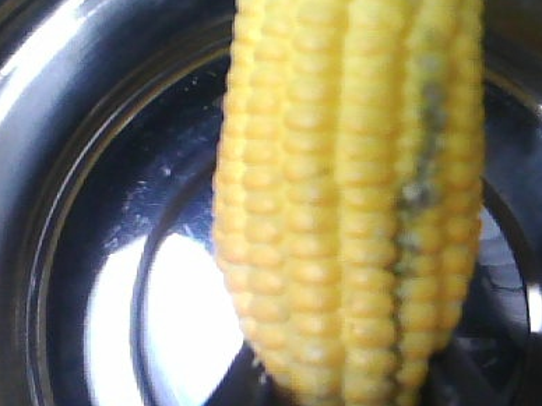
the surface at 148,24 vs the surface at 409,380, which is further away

The surface at 148,24

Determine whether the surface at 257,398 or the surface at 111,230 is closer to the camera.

The surface at 257,398

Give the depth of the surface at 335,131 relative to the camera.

92mm

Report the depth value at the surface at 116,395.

194mm

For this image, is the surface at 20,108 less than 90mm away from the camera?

No

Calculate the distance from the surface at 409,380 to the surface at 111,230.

125mm

